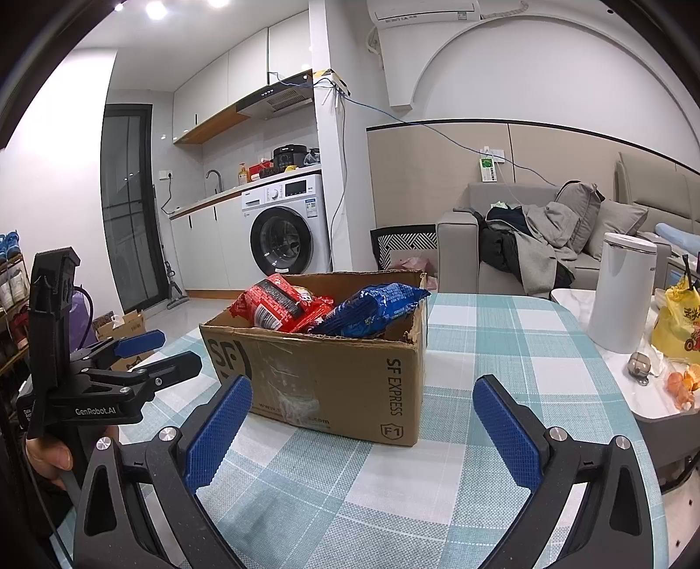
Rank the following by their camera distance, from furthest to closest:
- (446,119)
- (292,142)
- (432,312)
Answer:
(292,142), (446,119), (432,312)

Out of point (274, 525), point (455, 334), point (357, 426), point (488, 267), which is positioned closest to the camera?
point (274, 525)

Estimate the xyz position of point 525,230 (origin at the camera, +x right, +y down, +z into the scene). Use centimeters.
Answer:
(84.9, -37.5, 118.0)

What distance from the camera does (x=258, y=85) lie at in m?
1.42

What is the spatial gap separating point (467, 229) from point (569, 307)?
656 millimetres

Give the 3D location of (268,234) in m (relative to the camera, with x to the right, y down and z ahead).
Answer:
(-0.639, -0.460, 1.712)

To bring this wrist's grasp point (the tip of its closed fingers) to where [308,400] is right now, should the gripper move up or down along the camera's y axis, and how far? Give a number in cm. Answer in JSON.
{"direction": "down", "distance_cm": 4.0}

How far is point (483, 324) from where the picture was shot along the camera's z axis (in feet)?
1.19

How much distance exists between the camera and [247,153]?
81.61 inches

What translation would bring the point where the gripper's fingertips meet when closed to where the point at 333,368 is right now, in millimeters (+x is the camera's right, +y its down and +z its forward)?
(-21, 8, 46)

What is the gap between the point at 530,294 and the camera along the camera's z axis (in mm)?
1048

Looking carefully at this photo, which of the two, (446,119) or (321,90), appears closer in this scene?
(321,90)

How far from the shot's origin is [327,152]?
1.42 m

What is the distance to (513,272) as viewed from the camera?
108.5 cm

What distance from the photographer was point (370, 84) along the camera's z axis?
160.0cm

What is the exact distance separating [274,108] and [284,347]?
2.32 meters

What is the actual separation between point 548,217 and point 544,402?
1.43 m

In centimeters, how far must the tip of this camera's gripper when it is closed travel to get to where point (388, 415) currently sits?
6.6

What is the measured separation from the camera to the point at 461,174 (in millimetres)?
1742

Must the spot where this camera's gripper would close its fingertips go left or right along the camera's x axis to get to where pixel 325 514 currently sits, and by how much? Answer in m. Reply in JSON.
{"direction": "left", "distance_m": 0.026}

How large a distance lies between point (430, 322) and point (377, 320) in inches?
9.70

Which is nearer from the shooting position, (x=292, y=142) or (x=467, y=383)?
(x=467, y=383)

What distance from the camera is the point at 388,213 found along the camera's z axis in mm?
2079

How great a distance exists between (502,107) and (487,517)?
7.432 feet

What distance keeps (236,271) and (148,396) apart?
211.1cm

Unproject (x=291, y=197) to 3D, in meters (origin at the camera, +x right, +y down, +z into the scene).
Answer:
(-0.455, -0.668, 1.573)

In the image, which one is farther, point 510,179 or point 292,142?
point 292,142
